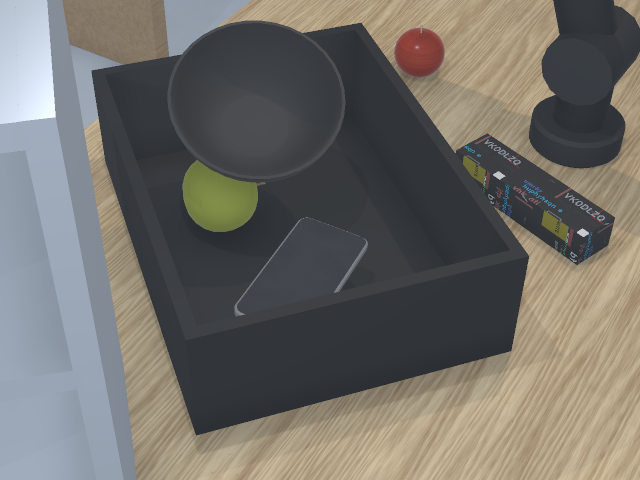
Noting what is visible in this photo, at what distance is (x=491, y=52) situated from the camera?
1.386 m

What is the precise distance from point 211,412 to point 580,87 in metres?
0.529

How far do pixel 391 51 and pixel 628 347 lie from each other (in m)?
0.540

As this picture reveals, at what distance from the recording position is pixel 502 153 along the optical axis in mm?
1166

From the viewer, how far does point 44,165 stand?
1.540 ft

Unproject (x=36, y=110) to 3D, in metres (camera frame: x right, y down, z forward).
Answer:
(-0.119, -0.054, 0.458)

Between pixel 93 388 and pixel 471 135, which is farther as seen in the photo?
pixel 471 135

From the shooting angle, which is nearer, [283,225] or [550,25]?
[283,225]

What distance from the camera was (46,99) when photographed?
18.27 inches

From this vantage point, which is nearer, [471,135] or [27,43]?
[27,43]

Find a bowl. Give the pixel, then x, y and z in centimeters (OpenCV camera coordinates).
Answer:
(256, 101), at (-6.5, -14.1, 111.1)

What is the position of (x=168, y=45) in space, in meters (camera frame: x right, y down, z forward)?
(-0.365, -0.469, 2.630)

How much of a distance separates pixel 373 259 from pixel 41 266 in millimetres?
525

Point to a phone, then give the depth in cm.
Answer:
(304, 267), 100.8 cm

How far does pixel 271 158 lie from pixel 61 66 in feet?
1.696

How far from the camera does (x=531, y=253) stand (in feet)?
3.636

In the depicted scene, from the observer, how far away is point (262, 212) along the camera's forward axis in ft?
3.763

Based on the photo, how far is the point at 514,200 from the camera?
113.0 cm

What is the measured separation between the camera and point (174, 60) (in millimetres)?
1148
